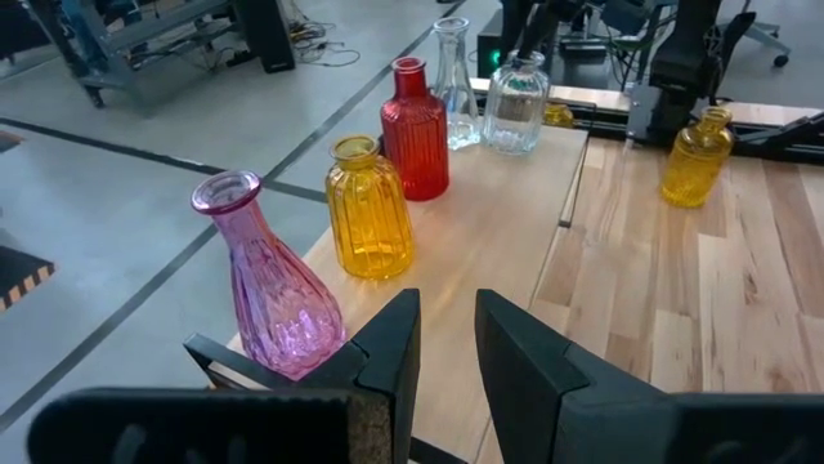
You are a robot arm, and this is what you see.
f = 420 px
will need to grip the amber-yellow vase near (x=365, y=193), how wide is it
2.2 in
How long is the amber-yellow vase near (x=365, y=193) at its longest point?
4.4 in
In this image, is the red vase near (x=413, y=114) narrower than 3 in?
yep
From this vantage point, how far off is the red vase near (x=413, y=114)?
14.0 in
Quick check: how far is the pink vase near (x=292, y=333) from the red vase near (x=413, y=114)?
8.1 in
